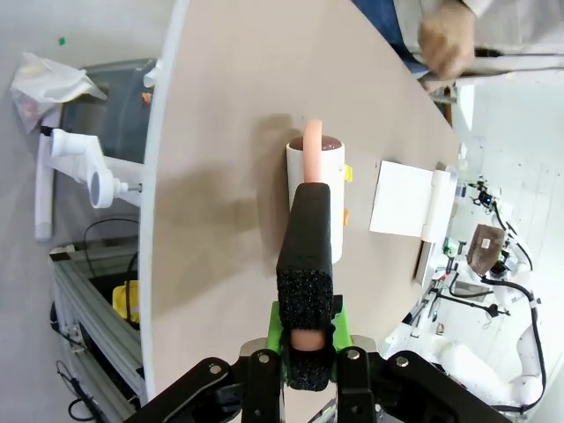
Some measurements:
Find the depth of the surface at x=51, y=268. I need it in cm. 75.9
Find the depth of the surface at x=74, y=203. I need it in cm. 81.0
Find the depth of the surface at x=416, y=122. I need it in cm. 54.5
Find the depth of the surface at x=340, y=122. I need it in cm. 31.6
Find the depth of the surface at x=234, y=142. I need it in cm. 21.1
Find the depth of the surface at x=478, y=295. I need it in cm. 230.9
